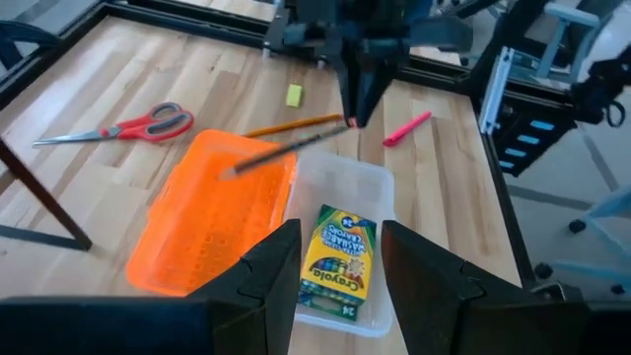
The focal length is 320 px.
Could you tell me how far apart the box at pixel (x=347, y=198) and the scissors at pixel (x=119, y=126) really are?
Options: 0.501 metres | 0.334 metres | 0.754 metres | 0.222 metres
Answer: 0.334 metres
What's the depth of the scissors at pixel (x=119, y=126) in this frame?
Options: 0.443 metres | 0.735 metres
Answer: 0.443 metres
Which sits closer to the camera, the crayon pack at pixel (x=337, y=260) or the box at pixel (x=347, y=198), in this frame?
Options: the crayon pack | the box
Answer: the crayon pack
